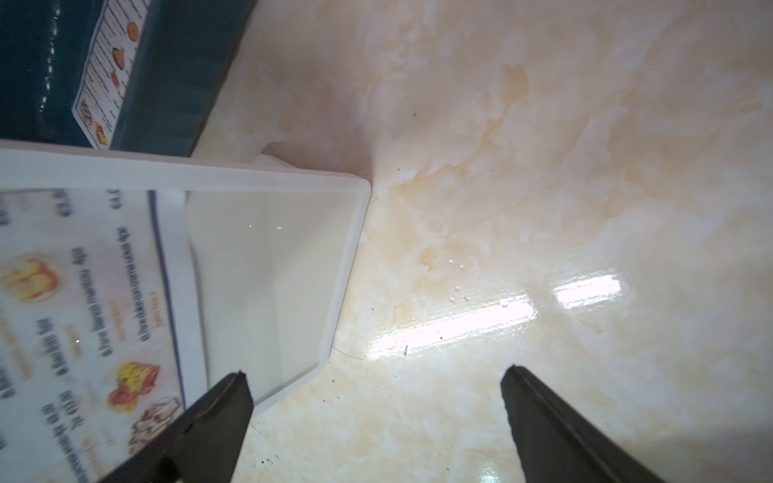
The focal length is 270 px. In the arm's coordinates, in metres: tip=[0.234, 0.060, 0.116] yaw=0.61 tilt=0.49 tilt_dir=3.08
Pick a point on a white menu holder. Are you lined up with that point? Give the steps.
White menu holder: pixel (275, 218)
Spot straight below the gripper: (438, 282)
Gap right in the picture ≈ -0.073 m
Gap up in the picture ≈ 0.047 m
Picture right, in the arm's axes = (cos(yaw), sin(yaw)) = (cos(0.61), sin(0.61)) = (0.820, 0.573)
Picture up, in the arm's axes = (-sin(yaw), cos(yaw)) = (-0.573, 0.820)
Move = gap right × picture right + gap up × picture up = -0.073 × (0.820, 0.573) + 0.047 × (-0.573, 0.820) = (-0.087, -0.003) m
Target = tip + move = (0.234, 0.060) + (-0.087, -0.003) = (0.147, 0.057) m
Distance to move = √((-0.087)² + (-0.003)²) = 0.087 m
Lined up (within 0.02 m)? 0.087 ≥ 0.02, so no
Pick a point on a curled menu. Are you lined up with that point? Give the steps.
Curled menu: pixel (95, 255)
Spot straight below the gripper: (438, 282)
Gap right in the picture ≈ -0.091 m
Gap up in the picture ≈ 0.042 m
Picture right, in the arm's axes = (cos(yaw), sin(yaw)) = (cos(0.61), sin(0.61)) = (0.820, 0.573)
Picture up, in the arm's axes = (-sin(yaw), cos(yaw)) = (-0.573, 0.820)
Move = gap right × picture right + gap up × picture up = -0.091 × (0.820, 0.573) + 0.042 × (-0.573, 0.820) = (-0.099, -0.018) m
Target = tip + move = (0.234, 0.060) + (-0.099, -0.018) = (0.135, 0.042) m
Distance to move = √((-0.099)² + (-0.018)²) = 0.101 m
Lined up (within 0.02 m)? 0.101 ≥ 0.02, so no
